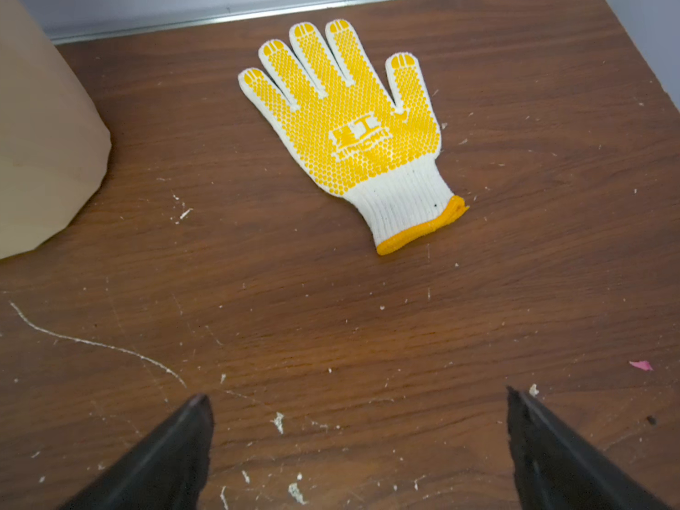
Question for the scene: gripper goes 0.4 m ahead in its facing direction — is the yellow-dotted glove at (x=362, y=142) still beyond it? (yes/no)
Answer:
No.
What up/down adjustment of the end effector, in its own frame, centers it on the yellow-dotted glove at (x=362, y=142)? Roughly is fine.
Answer:
Up by 0.04 m.
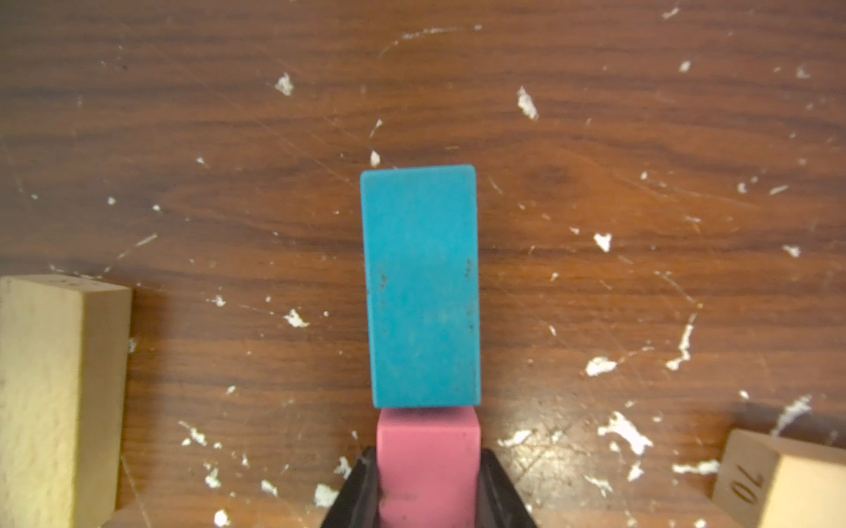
What up/down adjustment of the end effector, in its own frame, centers it on the pink block at (x=427, y=441)? Roughly is fine.
Answer:
Up by 0.02 m.
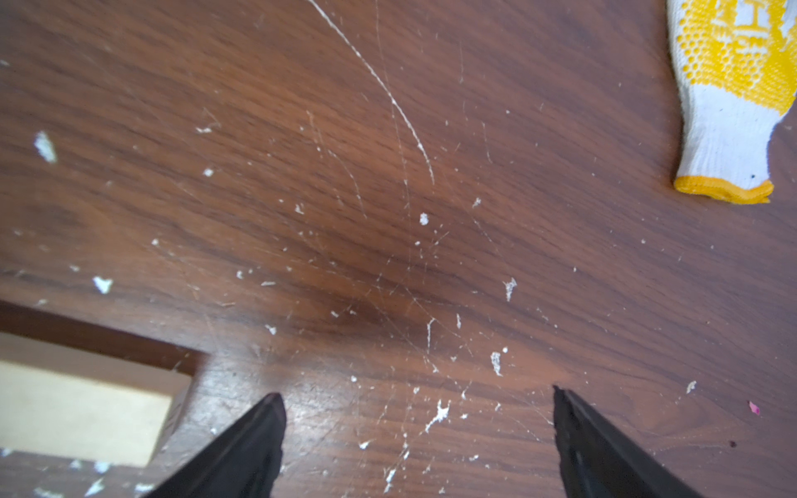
What up/down adjustment of the end effector, in its own frame, centers it on the knit glove at (x=732, y=38)? Roughly is fine.
Answer:
Up by 0.12 m.
